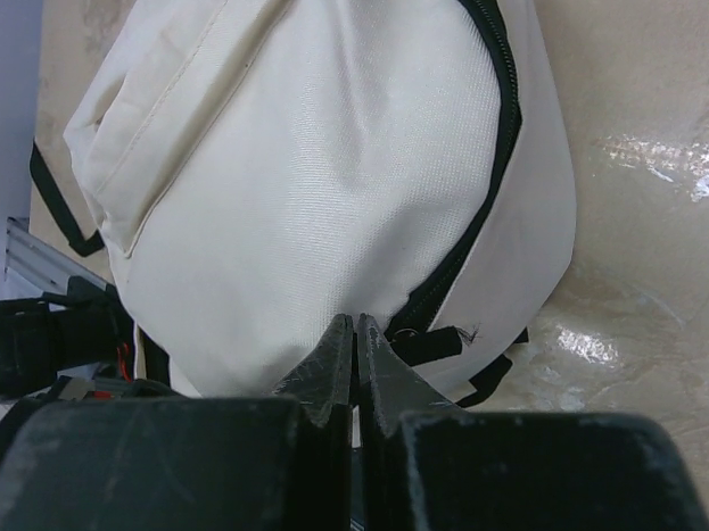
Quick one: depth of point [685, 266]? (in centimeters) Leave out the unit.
22
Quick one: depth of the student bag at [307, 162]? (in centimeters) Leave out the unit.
16
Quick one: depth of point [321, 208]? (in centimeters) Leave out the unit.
16
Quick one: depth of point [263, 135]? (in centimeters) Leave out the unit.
18
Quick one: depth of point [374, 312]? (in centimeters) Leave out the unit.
15
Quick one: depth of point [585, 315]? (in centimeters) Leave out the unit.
25
